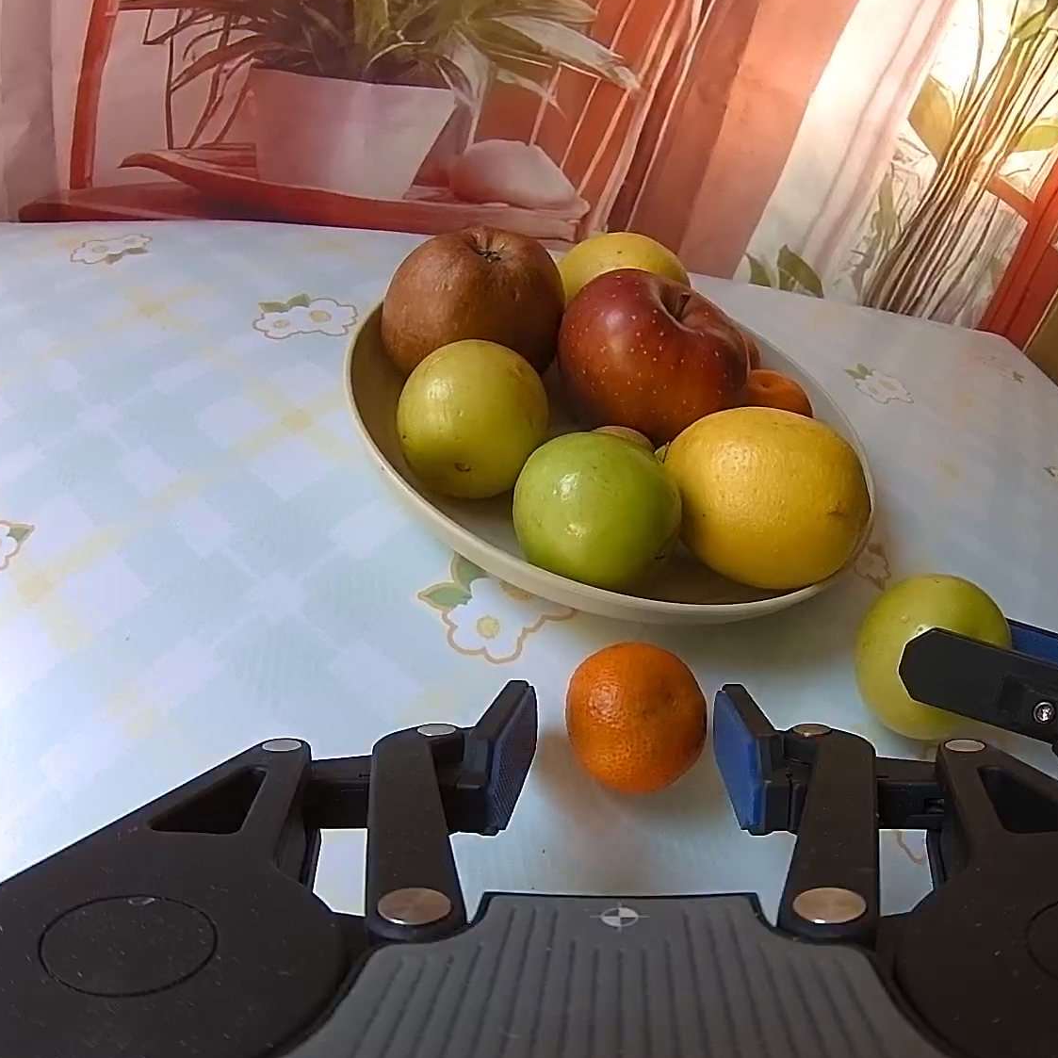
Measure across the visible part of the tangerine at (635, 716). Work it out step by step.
Physical size ≈ 3.5 cm
Endpoints: (635, 642), (635, 794)
Size in the image = 794 - 642 = 152 px
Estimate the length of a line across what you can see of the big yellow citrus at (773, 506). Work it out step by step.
Physical size ≈ 5.4 cm
Endpoints: (748, 406), (794, 590)
Size in the image = √((794 - 748)² + (590 - 406)²) = 190 px
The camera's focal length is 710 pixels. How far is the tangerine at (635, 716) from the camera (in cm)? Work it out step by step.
Depth = focal length × physical size / size in the image = 710 × 3.5 / 152 = 16.3 cm
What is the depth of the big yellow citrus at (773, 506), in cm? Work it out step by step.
Depth = focal length × physical size / size in the image = 710 × 5.4 / 190 = 20.2 cm
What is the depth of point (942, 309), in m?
0.614
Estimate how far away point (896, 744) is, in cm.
19.9
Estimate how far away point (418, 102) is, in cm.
37.9
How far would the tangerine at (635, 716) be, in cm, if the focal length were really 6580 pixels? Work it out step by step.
Depth = focal length × physical size / size in the image = 6580 × 3.5 / 152 = 151.5 cm
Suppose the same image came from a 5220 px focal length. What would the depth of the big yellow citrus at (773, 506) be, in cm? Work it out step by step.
Depth = focal length × physical size / size in the image = 5220 × 5.4 / 190 = 148.4 cm
